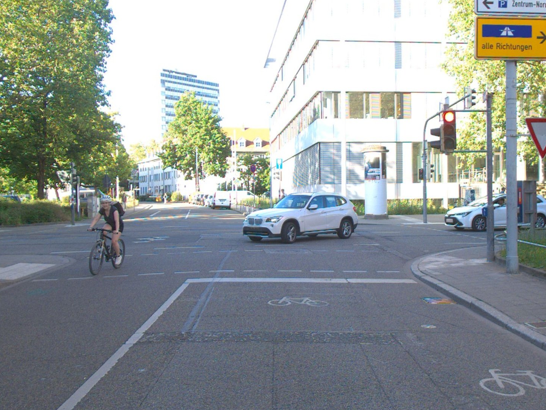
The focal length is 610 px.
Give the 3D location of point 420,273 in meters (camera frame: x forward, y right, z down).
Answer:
(12.12, 2.97, 1.30)

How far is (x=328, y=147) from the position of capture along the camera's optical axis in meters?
47.0

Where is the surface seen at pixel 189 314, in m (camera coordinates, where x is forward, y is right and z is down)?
(8.14, -1.09, 1.38)

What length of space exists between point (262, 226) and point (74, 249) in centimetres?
573

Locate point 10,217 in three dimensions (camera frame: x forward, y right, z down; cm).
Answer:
(3442, -1445, 68)

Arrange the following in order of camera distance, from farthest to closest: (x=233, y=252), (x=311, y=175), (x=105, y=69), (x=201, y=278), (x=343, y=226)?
(x=311, y=175) → (x=105, y=69) → (x=343, y=226) → (x=233, y=252) → (x=201, y=278)

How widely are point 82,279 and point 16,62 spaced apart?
21506 millimetres

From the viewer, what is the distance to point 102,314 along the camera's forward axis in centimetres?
845

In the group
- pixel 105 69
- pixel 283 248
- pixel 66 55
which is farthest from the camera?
pixel 105 69

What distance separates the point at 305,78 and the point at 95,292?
46.4m

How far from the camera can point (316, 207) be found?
1993cm

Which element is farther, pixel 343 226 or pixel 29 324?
pixel 343 226

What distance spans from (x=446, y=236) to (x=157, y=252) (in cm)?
1029

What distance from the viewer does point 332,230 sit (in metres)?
20.4

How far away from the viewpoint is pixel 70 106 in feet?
124

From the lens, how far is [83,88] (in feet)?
115

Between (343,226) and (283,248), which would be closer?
(283,248)

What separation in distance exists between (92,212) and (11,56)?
15995 mm

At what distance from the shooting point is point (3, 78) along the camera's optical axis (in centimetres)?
3749

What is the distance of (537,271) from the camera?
878cm

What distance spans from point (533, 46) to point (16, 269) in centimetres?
1191

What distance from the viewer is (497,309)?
322 inches

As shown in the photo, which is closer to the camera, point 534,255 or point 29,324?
point 29,324
